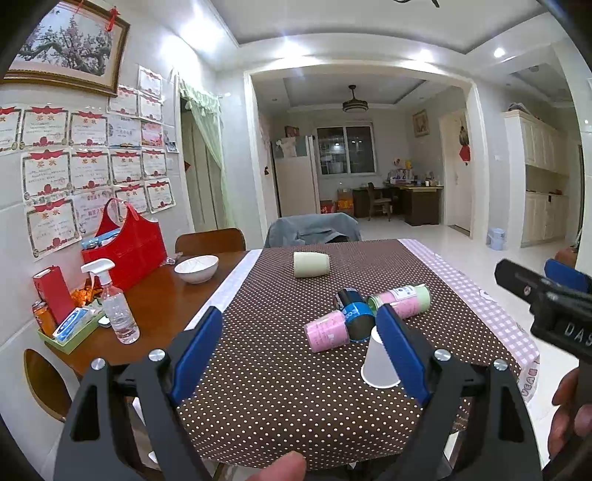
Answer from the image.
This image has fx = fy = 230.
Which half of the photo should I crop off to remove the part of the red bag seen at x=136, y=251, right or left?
left
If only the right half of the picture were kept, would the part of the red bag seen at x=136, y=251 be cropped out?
yes
